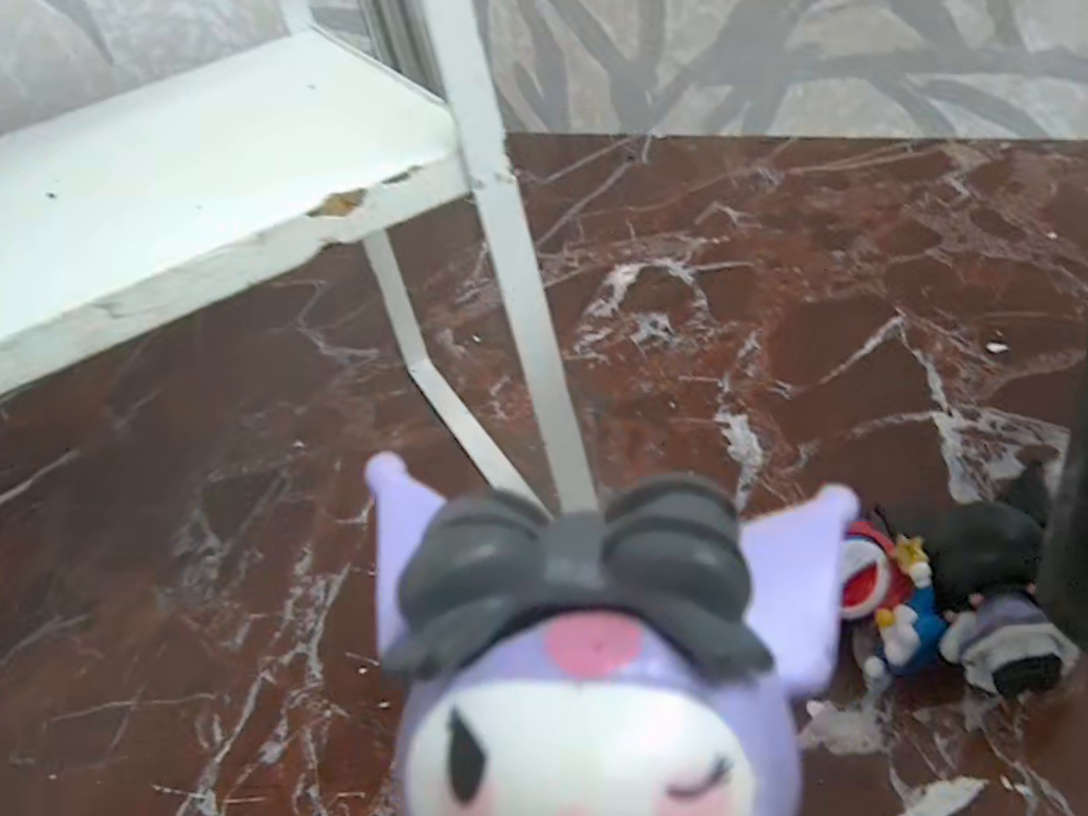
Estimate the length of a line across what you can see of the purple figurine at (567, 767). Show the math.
Actual span: about 3.3 cm
Edge pixels: (397, 754), (799, 785)
Apparent span = sqrt((799 - 397)^2 + (785 - 754)^2) = 403 px
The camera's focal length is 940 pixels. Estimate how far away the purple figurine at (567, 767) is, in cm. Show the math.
Depth = focal length * actual span / apparent span = 940 * 3.3 / 403 = 7.7 cm
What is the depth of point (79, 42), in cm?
62.6
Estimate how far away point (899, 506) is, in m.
0.337
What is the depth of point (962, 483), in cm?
33.9
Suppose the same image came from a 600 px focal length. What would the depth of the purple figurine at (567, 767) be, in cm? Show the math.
Depth = focal length * actual span / apparent span = 600 * 3.3 / 403 = 4.9 cm
